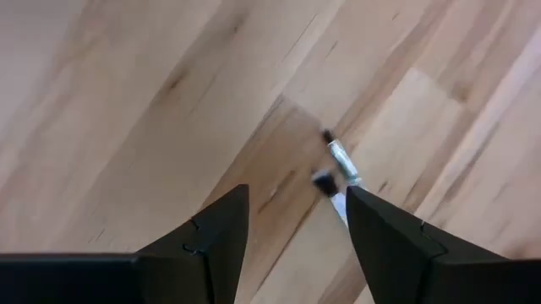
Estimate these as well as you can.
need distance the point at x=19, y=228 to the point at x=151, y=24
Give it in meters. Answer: 0.100 metres
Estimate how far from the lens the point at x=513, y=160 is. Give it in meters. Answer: 0.138 metres
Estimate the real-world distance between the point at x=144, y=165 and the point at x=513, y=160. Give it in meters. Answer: 0.179 metres
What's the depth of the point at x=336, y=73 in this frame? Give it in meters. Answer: 0.125 metres
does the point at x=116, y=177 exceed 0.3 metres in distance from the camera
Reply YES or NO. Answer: NO
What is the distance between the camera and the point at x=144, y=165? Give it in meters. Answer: 0.116 metres
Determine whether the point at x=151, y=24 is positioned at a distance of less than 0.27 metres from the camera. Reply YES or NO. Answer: YES
